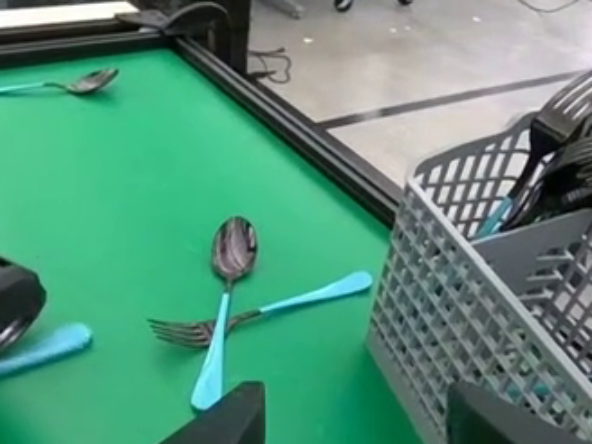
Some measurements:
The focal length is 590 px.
Question: From the camera's view, if a tape measure were pulled out from the fork @ (190, 331) to reach the gripper, which way would it extend, left or right?
Answer: right

Question: If a hand at the photo's centre retreats from the basket @ (571, 316), does it go right or left?
Answer: left

Question: Would shifting the gripper slightly leftward, as seen by the camera, bring it nearer to the spoon @ (233, 253)?
Answer: yes

Question: In image coordinates where y increases downward, which object has the smaller y value: the fork @ (190, 331) or the spoon @ (233, 253)?
Answer: the spoon

